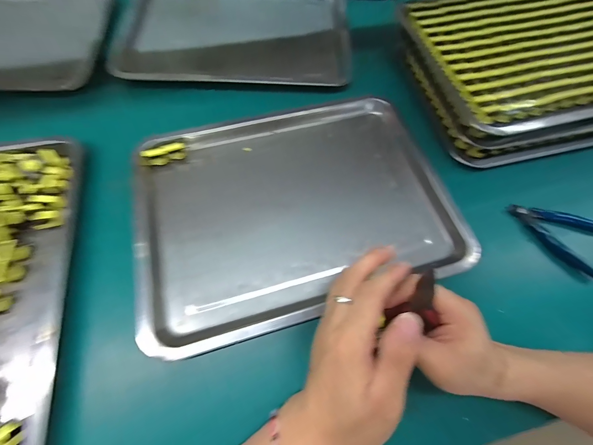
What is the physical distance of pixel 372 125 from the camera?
0.397 metres

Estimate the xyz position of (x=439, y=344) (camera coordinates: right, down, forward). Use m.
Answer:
(0.115, 0.098, 0.205)

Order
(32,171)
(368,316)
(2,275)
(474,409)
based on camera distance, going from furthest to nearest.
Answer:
(32,171), (2,275), (474,409), (368,316)

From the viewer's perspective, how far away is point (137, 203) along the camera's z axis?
322 mm

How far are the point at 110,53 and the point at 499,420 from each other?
27.40 inches

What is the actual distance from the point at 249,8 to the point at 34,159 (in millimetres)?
474

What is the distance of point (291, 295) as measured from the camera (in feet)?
0.964

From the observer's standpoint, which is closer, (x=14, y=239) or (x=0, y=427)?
(x=0, y=427)

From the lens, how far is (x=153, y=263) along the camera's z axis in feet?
0.979

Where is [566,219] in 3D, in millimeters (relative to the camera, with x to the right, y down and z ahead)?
(358, -5, 339)

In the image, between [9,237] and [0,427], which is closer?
[0,427]

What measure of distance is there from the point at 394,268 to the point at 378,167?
20.6 cm

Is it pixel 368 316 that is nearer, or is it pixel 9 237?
pixel 368 316

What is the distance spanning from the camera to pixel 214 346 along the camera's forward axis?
0.265 m

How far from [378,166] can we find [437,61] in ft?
0.558

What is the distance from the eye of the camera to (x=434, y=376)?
207mm

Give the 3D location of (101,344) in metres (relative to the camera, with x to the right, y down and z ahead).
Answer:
(-0.220, 0.138, 0.289)

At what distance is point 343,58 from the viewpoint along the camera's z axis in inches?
17.43

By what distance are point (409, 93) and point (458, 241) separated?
26.0 centimetres

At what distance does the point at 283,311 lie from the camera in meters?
0.293

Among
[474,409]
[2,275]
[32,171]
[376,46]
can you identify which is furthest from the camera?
[376,46]

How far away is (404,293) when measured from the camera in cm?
20.6

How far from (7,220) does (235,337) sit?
0.298m
